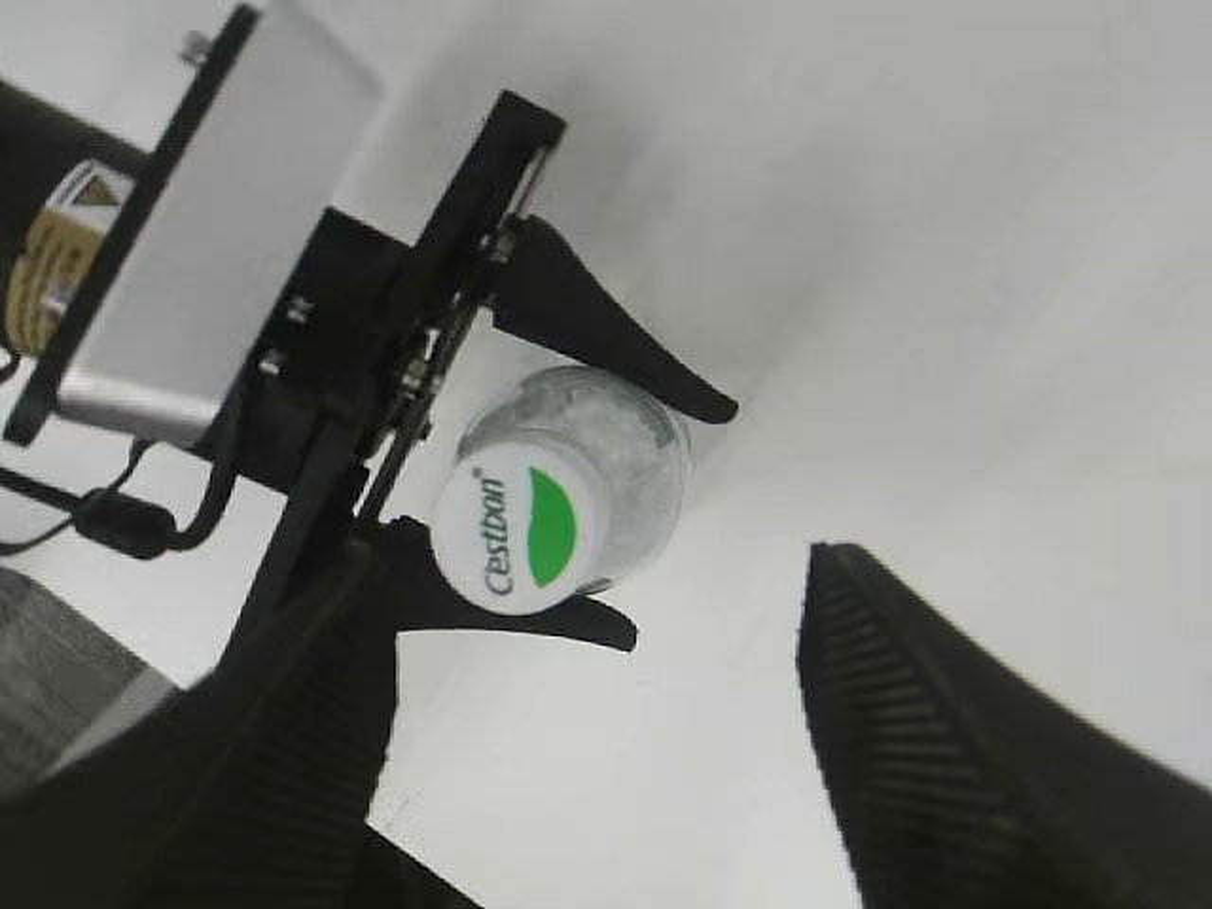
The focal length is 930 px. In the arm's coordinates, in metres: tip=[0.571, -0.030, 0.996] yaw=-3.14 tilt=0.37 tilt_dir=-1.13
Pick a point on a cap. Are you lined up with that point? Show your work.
Cap: pixel (525, 529)
Where the gripper would land: (666, 478)
Gap right in the image ≈ -0.020 m
Gap up in the image ≈ 0.002 m
Image right, in the arm's axes = (cos(yaw), sin(yaw)) = (cos(-3.14), sin(-3.14)) = (-1.000, -0.002)
Image up, in the arm's axes = (-sin(yaw), cos(yaw)) = (0.002, -1.000)
Move = gap right * image right + gap up * image up = -0.020 * (-1.000, -0.002) + 0.002 * (0.002, -1.000) = (0.020, -0.002) m
Target = tip + move = (0.571, -0.030) + (0.020, -0.002) = (0.591, -0.032) m
Distance to move = sqrt(0.020^2 + (-0.002)^2) = 0.02010 m
Lined up (within 0.02 m)? 0.02010 >= 0.02, so no
